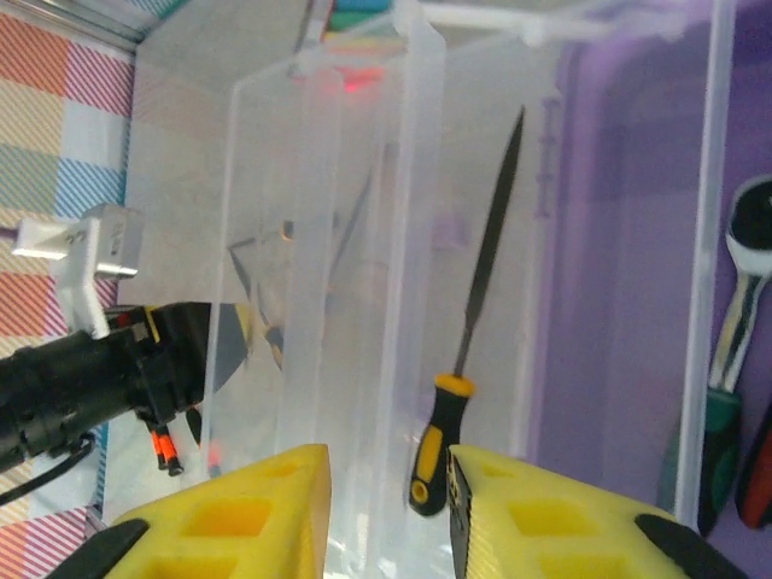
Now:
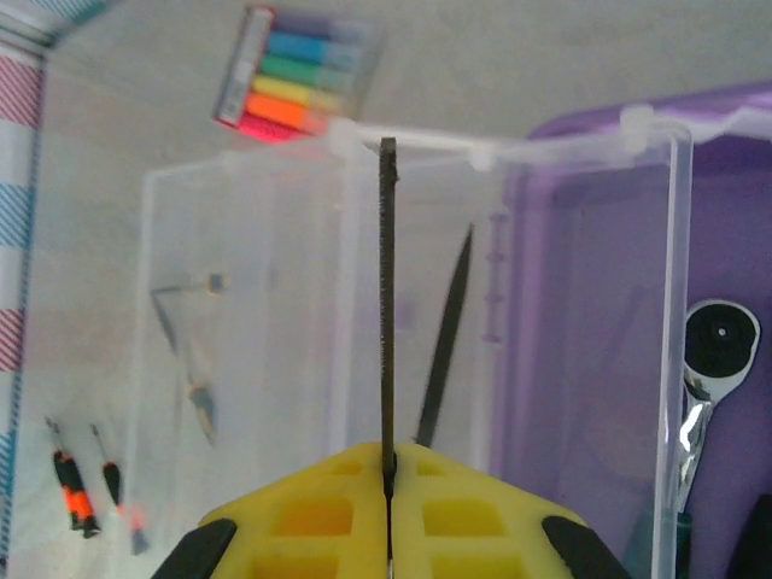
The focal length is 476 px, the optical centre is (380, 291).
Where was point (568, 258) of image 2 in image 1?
[624, 159]
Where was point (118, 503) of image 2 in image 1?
[199, 443]
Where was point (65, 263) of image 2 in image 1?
[152, 232]
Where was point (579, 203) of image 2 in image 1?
[634, 105]
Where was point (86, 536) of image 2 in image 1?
[171, 474]
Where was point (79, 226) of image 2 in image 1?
[164, 197]
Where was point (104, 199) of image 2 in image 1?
[186, 170]
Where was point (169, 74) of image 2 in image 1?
[245, 48]
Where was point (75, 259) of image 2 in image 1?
[161, 228]
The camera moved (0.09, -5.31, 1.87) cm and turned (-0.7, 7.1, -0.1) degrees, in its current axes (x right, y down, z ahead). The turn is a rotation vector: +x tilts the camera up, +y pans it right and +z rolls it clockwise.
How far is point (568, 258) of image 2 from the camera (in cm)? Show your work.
In image 1: (624, 159)
Lens distortion: small
Corrected for the turn = (624, 159) rotated by (0.7, -7.1, 0.1) degrees = (555, 160)
Disparity in y = 160 - 258 = -98 px
Pixels from centre = 160 - 291 = -131 px
Depth = (focal length * move down - pixels from centre * move ahead) / disparity = (476 * (-5.31) - (-131) * 1.87) / (-98) = (-2527.56 - (-244.97)) / (-98) = -2282.59 / (-98) = 23.3 cm
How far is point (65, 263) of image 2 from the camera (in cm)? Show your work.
In image 1: (152, 232)
Lens distortion: small
Corrected for the turn = (152, 232) rotated by (0.7, -7.1, 0.1) degrees = (74, 221)
Disparity in y = 221 - 263 = -42 px
Pixels from centre = 221 - 291 = -70 px
Depth = (focal length * move down - pixels from centre * move ahead) / disparity = (476 * (-5.31) - (-70) * 1.87) / (-42) = (-2527.56 - (-130.9)) / (-42) = -2396.66 / (-42) = 57.1 cm
